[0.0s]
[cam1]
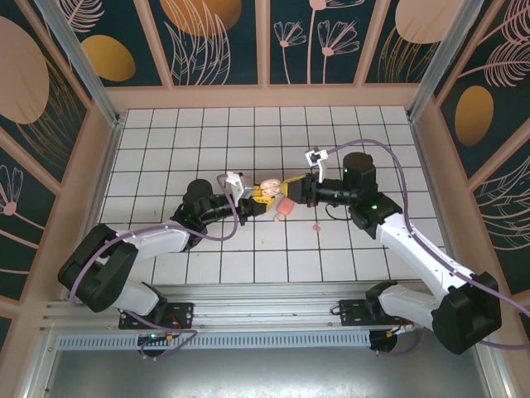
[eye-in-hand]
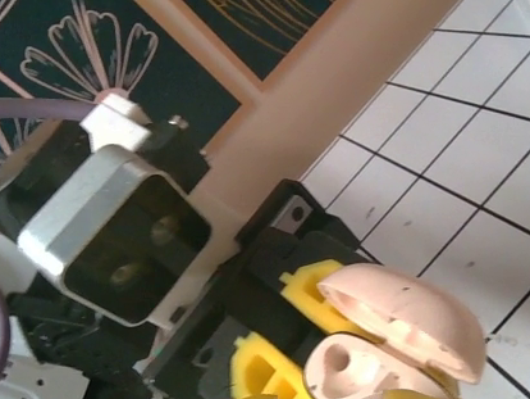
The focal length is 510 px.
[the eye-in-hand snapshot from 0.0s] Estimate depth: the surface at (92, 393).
I'd say 451mm.
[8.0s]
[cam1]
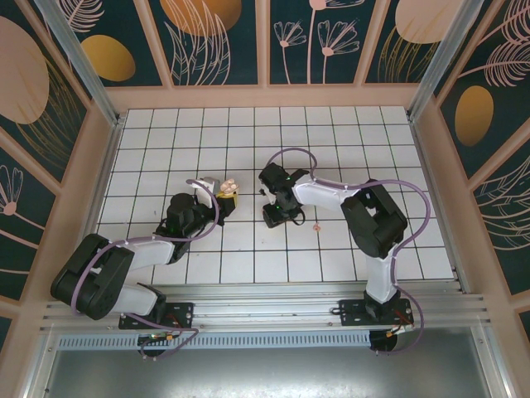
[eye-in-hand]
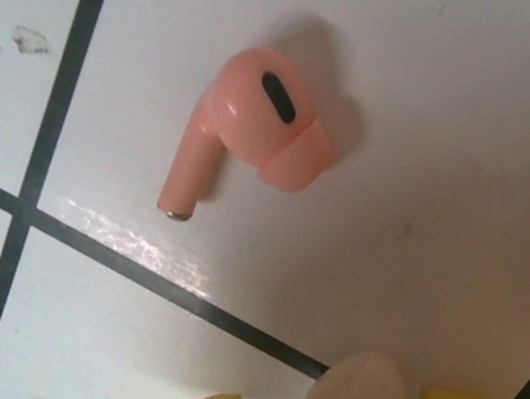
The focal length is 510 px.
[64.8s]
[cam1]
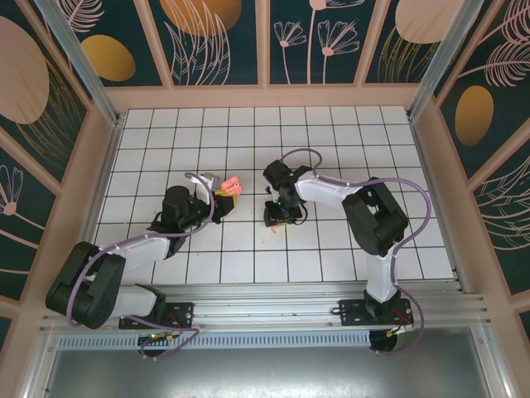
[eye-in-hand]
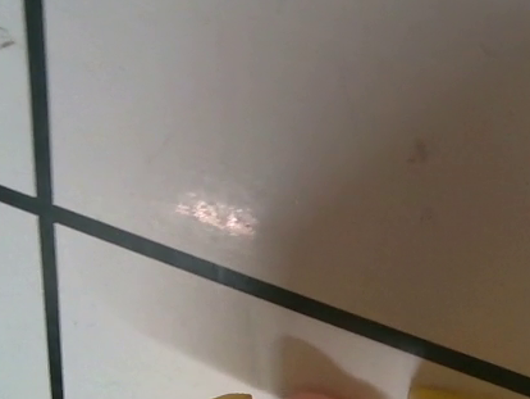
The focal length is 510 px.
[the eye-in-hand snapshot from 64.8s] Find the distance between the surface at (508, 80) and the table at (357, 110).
Approximately 20mm.
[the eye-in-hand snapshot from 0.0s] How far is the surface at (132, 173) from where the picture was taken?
138mm or so.
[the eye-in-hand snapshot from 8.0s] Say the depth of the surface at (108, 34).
Its depth is about 88mm.
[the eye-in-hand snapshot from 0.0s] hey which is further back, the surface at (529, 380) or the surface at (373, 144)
The surface at (373, 144), I'd say.
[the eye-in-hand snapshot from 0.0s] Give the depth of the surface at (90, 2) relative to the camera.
The depth is 657mm.
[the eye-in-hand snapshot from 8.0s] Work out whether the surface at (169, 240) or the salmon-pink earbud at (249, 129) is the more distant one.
The surface at (169, 240), I'd say.
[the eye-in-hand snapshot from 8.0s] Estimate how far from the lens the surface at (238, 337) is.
97mm.
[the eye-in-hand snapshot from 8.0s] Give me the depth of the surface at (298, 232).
89mm or so.
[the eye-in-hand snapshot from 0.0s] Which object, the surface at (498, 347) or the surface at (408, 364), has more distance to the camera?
Probably the surface at (498, 347).
